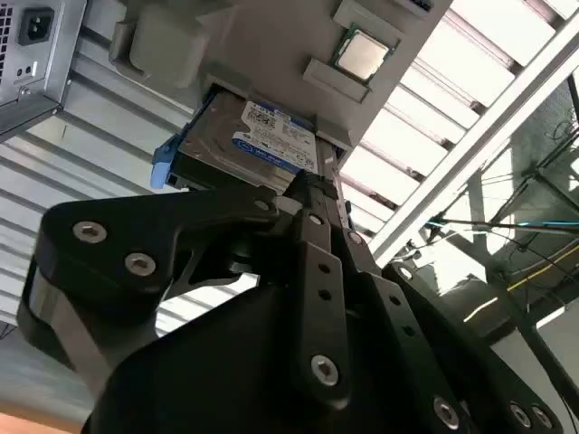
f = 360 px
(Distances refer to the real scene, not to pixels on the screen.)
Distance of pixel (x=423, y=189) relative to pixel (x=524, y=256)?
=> 133.7 centimetres
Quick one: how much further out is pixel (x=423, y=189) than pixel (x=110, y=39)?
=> 6.8 centimetres
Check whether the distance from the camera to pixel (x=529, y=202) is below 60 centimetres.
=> no
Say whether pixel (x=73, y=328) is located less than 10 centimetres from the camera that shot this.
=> yes
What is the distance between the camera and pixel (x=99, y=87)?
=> 31.5 centimetres
